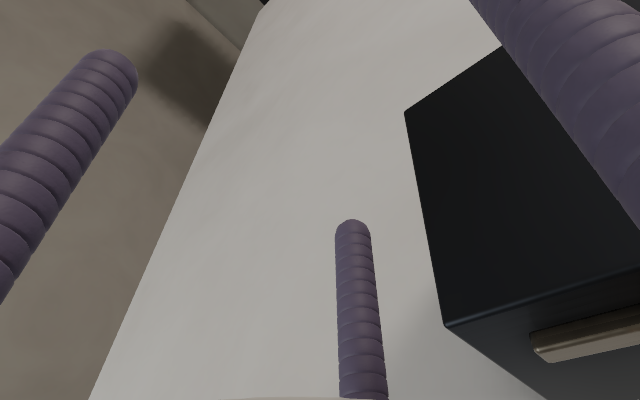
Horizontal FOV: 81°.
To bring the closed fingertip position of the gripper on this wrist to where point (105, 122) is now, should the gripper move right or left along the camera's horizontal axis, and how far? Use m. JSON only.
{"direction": "left", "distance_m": 0.056}

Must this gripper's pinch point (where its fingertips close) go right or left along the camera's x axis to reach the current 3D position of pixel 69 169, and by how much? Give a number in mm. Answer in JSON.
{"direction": "left", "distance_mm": 56}

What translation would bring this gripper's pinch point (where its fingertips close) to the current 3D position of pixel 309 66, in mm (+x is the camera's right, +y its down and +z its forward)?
(-19, -235, 621)

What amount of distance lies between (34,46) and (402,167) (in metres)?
2.35

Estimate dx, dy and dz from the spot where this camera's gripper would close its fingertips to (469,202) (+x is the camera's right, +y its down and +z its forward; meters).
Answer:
(0.060, 0.034, 0.008)

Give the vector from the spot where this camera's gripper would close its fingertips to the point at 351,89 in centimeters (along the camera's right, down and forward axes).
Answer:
(4.8, -12.9, 41.7)

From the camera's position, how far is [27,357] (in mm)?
1365

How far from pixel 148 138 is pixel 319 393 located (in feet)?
7.40

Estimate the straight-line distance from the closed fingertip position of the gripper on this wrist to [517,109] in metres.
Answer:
0.09

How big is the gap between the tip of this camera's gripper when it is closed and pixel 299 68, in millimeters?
707

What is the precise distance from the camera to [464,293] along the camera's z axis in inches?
4.96

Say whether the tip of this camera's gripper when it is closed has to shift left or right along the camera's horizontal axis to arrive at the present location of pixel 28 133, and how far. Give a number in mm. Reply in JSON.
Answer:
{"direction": "left", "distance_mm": 64}

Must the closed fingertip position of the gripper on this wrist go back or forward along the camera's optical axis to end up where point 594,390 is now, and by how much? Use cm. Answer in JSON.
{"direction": "forward", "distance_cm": 2.0}

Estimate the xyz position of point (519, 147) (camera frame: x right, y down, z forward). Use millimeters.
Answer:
(76, -20, 143)

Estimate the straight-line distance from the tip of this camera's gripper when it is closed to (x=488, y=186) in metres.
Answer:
0.07

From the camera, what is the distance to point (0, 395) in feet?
4.16

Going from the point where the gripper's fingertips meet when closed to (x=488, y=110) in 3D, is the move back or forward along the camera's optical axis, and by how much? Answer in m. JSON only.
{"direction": "forward", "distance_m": 0.029}

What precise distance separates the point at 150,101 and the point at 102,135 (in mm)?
2569

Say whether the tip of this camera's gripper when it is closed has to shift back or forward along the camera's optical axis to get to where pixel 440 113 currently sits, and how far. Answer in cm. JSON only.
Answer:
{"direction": "forward", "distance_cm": 5.2}

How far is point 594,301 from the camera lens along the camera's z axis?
4.26 inches
